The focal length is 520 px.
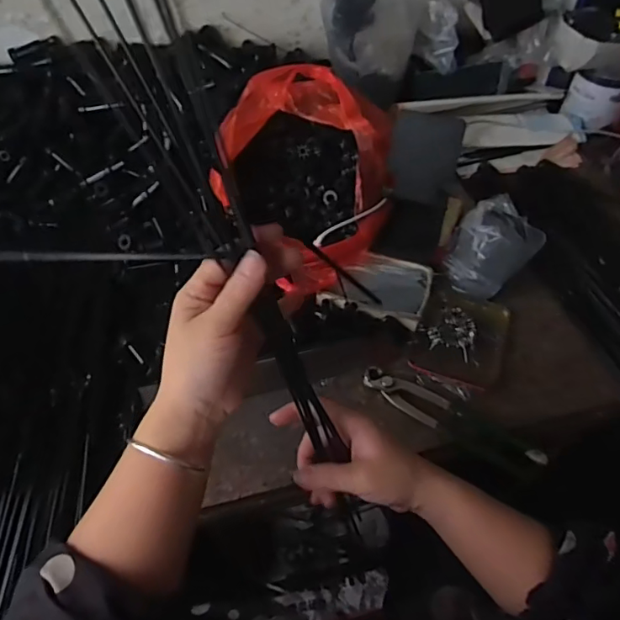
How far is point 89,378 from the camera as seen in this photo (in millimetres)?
559

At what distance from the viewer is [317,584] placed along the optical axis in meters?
1.127

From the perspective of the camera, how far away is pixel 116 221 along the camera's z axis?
2.155 ft

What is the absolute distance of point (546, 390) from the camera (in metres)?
0.576

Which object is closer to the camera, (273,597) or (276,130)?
(276,130)

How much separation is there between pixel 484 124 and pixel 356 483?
653mm

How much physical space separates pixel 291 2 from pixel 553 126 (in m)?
0.449

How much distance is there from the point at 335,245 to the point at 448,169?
0.159m

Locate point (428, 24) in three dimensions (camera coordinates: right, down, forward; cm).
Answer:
(17.1, -41.2, 75.6)

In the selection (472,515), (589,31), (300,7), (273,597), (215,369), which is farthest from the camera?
(273,597)

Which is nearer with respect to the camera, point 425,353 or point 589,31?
point 425,353

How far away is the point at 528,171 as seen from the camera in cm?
75.3

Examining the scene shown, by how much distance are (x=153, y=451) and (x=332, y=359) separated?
0.998ft

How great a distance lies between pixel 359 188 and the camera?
62.9cm

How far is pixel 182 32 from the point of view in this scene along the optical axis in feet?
2.570

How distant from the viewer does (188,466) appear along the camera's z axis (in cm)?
33.6

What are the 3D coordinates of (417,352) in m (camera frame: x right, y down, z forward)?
(0.125, 0.049, 0.611)

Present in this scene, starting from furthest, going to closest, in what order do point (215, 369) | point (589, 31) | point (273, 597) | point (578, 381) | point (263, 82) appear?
point (273, 597)
point (589, 31)
point (263, 82)
point (578, 381)
point (215, 369)

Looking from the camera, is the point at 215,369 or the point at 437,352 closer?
the point at 215,369

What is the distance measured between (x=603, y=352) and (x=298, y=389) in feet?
1.323

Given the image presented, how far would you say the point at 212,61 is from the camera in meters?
0.773

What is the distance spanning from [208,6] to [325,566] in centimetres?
109.3

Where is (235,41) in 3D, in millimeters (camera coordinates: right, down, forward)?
(-117, -421, 821)
